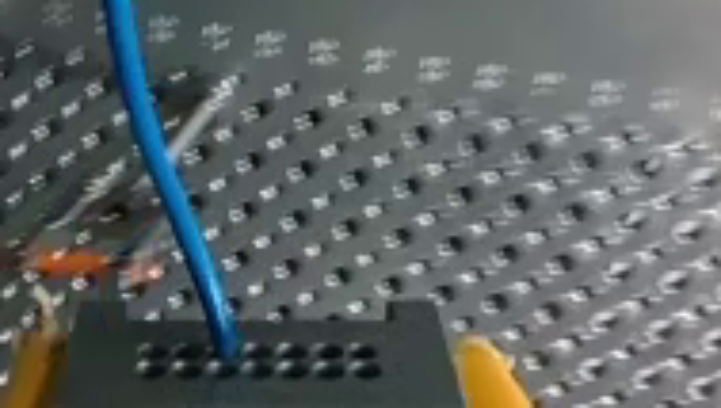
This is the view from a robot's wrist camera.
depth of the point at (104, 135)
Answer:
Roughly 43.4 cm
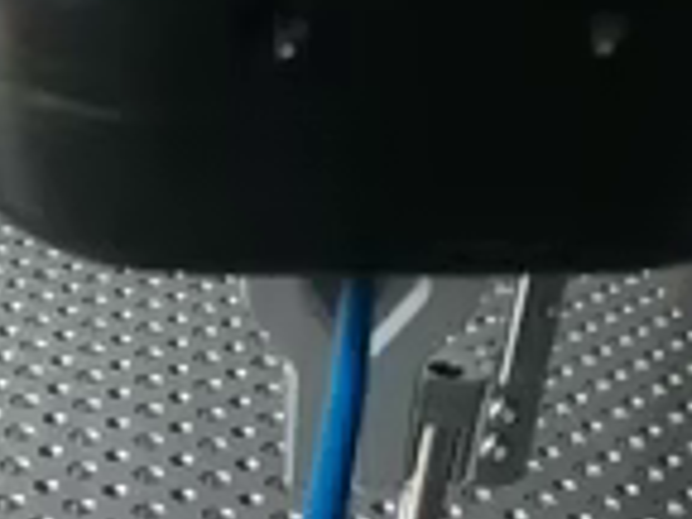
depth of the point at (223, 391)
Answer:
Roughly 48.4 cm
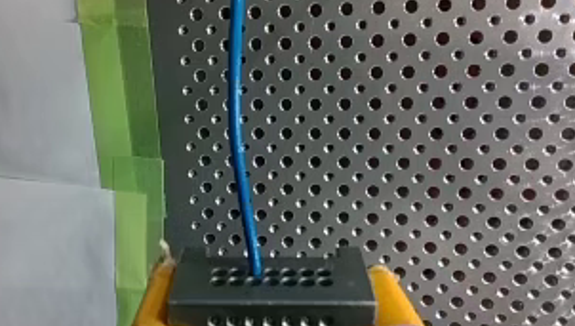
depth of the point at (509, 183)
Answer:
Roughly 38.8 cm
